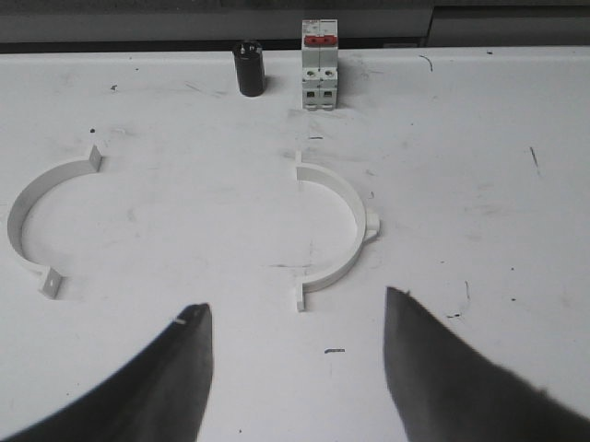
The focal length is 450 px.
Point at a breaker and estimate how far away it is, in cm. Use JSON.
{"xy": [320, 32], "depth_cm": 44.1}
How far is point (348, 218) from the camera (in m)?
0.41
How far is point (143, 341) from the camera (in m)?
0.36
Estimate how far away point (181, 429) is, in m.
0.09
